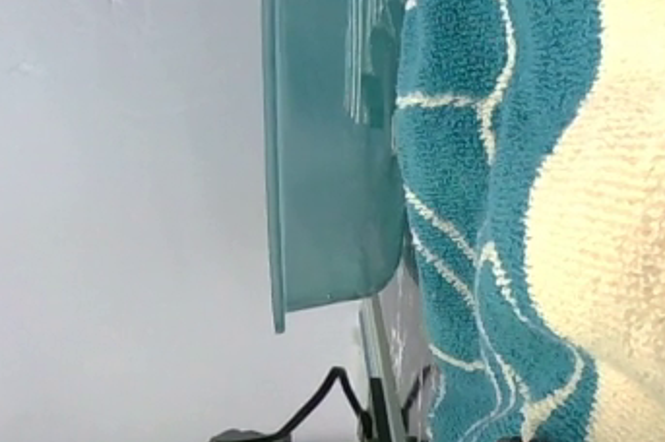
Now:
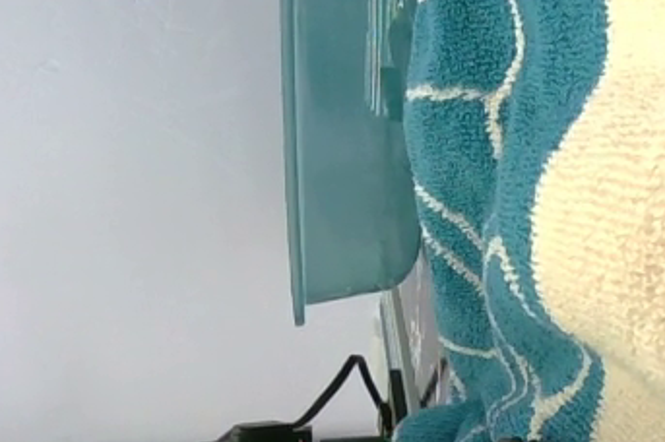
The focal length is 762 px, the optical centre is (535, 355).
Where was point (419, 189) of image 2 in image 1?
[411, 196]
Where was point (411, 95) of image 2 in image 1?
[402, 103]
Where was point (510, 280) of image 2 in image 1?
[502, 284]
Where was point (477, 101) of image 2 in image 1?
[469, 108]
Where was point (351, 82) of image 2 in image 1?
[332, 89]
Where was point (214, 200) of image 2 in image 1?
[190, 208]
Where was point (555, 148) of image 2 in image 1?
[549, 152]
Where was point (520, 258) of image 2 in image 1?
[513, 262]
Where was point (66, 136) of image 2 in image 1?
[39, 142]
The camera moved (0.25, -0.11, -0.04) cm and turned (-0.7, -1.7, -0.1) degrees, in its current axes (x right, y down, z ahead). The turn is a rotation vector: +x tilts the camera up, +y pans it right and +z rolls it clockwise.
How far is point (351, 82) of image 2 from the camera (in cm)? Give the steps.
Same point in image 1: (332, 89)
Lens distortion: small
Corrected for the turn = (332, 89) rotated by (0.7, 1.7, 0.1) degrees = (356, 80)
Disparity in x = 356 - 351 = 5 px, too small to triangulate
Estimated depth ~ 42.3 cm
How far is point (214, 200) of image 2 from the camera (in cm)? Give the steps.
Same point in image 1: (190, 208)
Lens distortion: small
Corrected for the turn = (190, 208) rotated by (0.7, 1.7, 0.1) degrees = (216, 200)
Disparity in x = 216 - 214 = 2 px, too small to triangulate
Estimated depth ~ 76.0 cm
